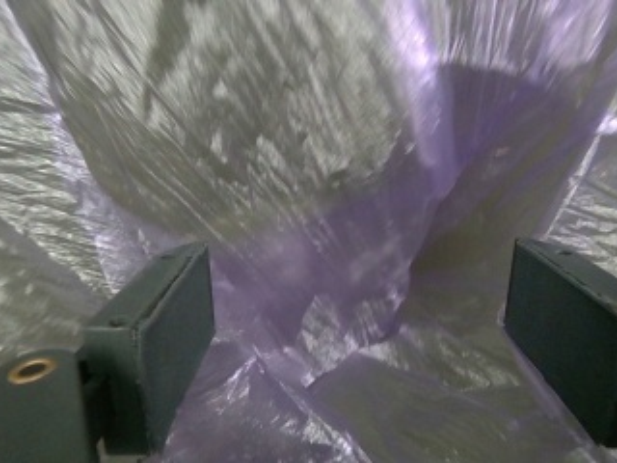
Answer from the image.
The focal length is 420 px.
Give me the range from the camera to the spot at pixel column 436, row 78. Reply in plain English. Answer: 6.5 inches, roughly.
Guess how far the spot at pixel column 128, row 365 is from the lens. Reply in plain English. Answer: Roughly 2.5 inches from the viewpoint.
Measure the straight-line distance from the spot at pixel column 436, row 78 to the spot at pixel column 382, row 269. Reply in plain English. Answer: About 3.2 inches apart.
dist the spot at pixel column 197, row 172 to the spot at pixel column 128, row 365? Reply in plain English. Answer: Close to 4.9 inches.
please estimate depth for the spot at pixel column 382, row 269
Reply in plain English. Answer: The camera is 7.1 inches from the spot at pixel column 382, row 269.
